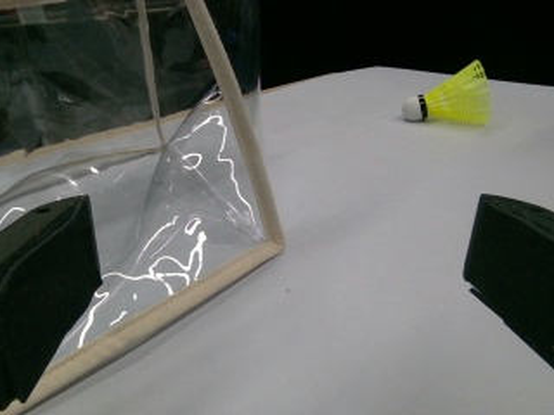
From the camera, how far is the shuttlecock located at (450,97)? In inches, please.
16.1in
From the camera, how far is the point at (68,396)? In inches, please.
6.0in
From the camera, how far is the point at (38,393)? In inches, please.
5.9in
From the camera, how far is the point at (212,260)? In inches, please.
9.1in
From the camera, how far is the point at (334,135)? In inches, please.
16.0in
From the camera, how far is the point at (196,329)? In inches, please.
7.2in
